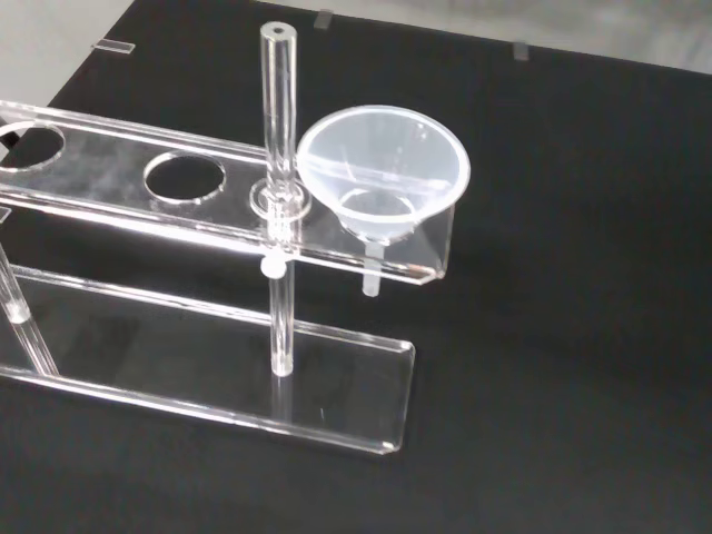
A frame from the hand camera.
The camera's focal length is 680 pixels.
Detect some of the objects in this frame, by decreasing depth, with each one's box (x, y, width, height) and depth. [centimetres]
1. clear acrylic rack: [0, 22, 454, 432]; 51.4 cm
2. clear plastic funnel: [297, 106, 174, 190]; 38.5 cm

